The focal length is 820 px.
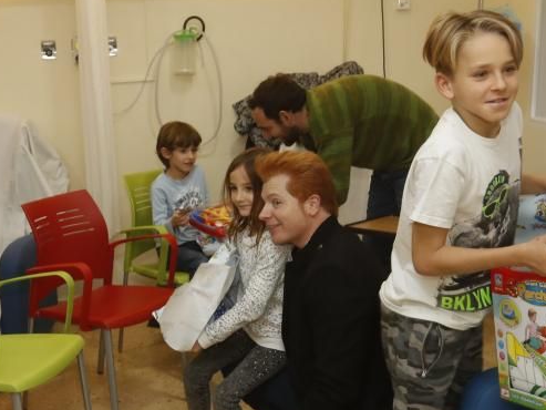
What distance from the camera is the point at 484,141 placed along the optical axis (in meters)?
1.85

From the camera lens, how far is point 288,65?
181 inches

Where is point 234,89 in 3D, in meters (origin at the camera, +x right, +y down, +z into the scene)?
(-0.22, -0.63, 4.54)

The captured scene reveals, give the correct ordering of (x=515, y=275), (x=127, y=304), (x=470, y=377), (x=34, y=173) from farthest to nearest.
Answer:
1. (x=34, y=173)
2. (x=127, y=304)
3. (x=470, y=377)
4. (x=515, y=275)

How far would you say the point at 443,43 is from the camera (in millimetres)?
1844

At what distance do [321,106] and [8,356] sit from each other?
1.45 metres

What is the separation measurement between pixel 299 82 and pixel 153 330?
1.52 metres

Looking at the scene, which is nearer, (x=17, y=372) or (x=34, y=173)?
(x=17, y=372)

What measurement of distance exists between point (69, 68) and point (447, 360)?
3035 mm

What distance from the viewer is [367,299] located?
2.06 meters

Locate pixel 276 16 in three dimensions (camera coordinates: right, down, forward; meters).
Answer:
(0.01, -1.01, 4.52)

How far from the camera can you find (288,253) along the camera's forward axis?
7.72ft

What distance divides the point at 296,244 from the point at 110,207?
1.96m

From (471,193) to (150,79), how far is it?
2899 millimetres

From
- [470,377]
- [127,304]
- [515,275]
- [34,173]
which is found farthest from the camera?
[34,173]

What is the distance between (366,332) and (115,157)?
2.29m

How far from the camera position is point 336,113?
311 cm

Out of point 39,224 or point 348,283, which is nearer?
point 348,283

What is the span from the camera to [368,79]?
324 centimetres

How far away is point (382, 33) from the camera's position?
4663 mm

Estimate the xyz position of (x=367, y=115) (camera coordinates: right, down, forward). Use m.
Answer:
(0.35, -0.33, 3.21)

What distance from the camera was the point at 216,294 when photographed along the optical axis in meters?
2.49

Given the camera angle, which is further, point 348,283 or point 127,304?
point 127,304
